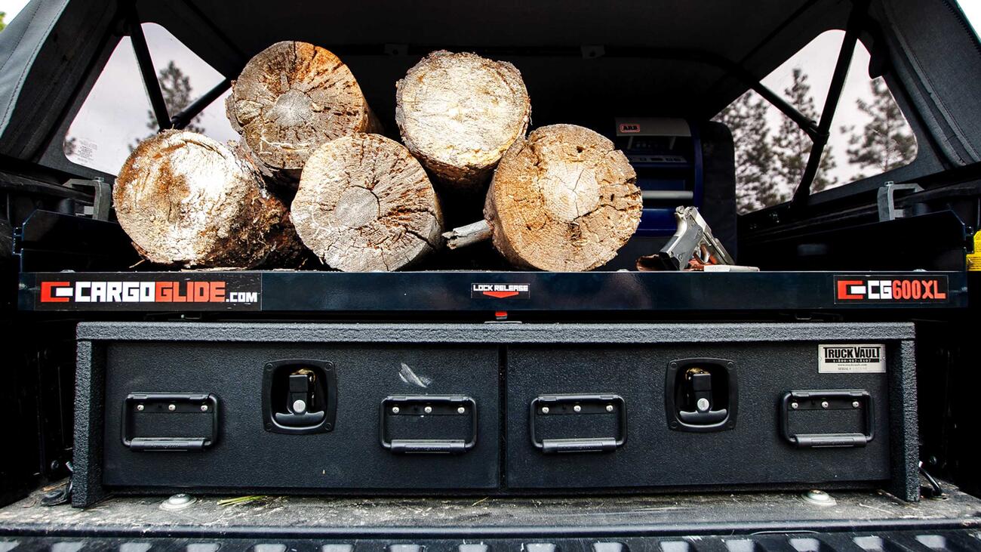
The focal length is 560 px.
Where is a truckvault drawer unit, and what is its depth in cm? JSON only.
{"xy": [490, 405], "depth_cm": 79.5}
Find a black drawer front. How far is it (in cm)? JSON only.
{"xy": [288, 442], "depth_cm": 79.8}
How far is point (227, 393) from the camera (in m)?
0.801
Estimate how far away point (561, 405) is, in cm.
79.1
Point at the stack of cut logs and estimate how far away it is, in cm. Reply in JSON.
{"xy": [376, 172], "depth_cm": 88.2}
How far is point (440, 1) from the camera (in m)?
1.209
